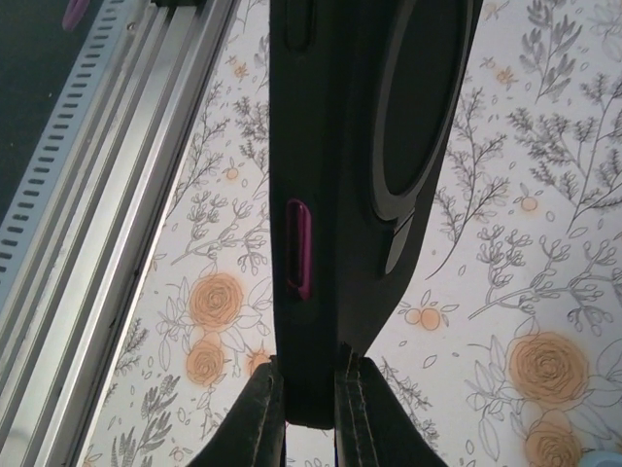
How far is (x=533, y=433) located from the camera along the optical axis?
0.22 m

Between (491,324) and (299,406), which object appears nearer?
(299,406)

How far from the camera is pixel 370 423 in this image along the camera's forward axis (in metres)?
0.06

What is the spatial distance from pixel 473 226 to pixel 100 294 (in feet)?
0.87

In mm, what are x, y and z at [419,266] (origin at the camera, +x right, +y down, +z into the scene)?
(67, 20, 259)

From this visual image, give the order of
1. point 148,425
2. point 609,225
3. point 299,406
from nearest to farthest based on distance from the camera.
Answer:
point 299,406
point 609,225
point 148,425

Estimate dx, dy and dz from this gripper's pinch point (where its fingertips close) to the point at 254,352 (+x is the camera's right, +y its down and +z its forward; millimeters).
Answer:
(-38, 41, 171)

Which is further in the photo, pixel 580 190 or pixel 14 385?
pixel 14 385

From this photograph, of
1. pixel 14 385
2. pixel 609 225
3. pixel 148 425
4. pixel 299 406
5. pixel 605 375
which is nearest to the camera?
pixel 299 406

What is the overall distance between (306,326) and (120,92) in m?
0.36

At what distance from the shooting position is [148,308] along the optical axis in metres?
0.29

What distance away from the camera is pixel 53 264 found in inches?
12.70

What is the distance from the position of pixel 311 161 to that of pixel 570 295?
22.9cm

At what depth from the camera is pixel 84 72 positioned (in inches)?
15.32

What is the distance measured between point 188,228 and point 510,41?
269 millimetres

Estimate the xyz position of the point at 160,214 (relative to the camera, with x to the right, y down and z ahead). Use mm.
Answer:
(-116, -15, 320)

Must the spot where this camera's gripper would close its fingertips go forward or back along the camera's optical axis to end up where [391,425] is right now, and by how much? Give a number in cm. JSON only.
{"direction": "back", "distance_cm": 3.1}

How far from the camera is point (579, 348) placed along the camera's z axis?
223 millimetres

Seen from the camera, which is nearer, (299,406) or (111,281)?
(299,406)

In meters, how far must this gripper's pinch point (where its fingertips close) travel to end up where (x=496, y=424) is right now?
0.17

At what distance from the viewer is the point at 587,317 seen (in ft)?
0.75

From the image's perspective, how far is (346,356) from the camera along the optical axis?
86 millimetres

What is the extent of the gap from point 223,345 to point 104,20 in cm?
34.5

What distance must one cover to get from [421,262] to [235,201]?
139mm

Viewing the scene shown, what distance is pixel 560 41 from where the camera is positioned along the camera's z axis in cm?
28.8

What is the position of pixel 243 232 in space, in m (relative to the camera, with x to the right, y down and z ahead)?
(-0.048, -0.001, 0.297)

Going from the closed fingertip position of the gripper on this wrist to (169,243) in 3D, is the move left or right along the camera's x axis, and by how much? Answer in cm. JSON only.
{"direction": "left", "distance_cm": 10.6}
